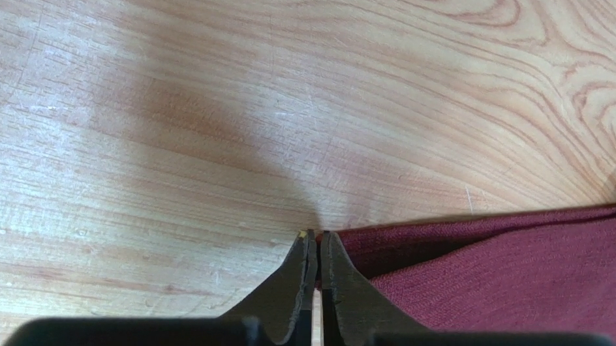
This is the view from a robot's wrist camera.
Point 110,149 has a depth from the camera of 0.123 m.
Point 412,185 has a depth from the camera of 0.163 m.
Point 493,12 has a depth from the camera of 0.146 m.
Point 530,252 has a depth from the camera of 0.197 m.
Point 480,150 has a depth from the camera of 0.167 m.
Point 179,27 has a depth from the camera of 0.117 m.
